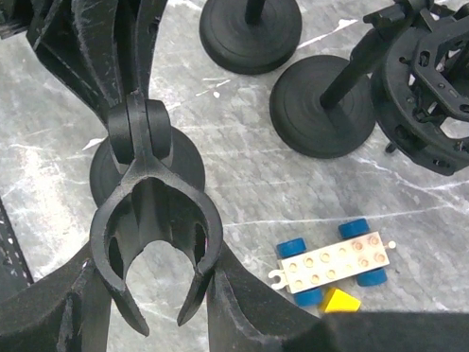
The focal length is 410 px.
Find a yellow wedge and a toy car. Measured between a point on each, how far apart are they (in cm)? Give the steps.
Yellow wedge: pixel (338, 300), depth ≈ 37.8 cm
Toy car: pixel (330, 263), depth ≈ 38.0 cm
Offset across the image ≈ 3.4 cm
Depth offset = 38.0 - 37.8 = 0.2 cm
Total distance = √(offset across the image² + depth offset²) = √(3.4² + 0.2²) = 3.4 cm
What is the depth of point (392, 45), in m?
0.236
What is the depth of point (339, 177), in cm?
42.1
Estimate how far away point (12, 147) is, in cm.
44.2
